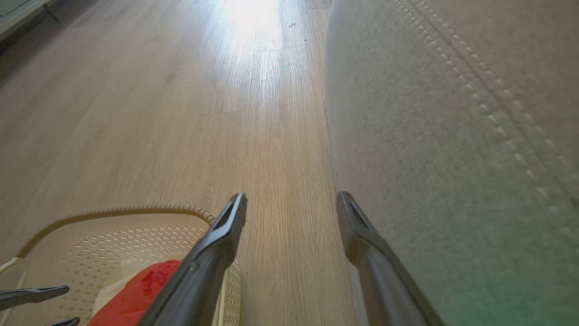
Between the surface at (489, 280) and the surface at (177, 109), the one lying at greater depth is the surface at (177, 109).
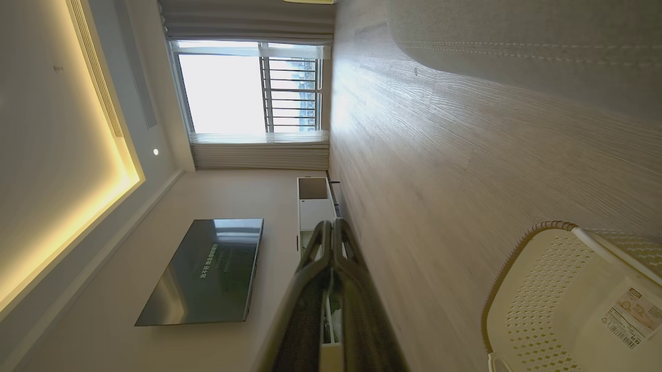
Between the surface at (339, 83) and the surface at (173, 302), the one lying at greater depth is the surface at (339, 83).
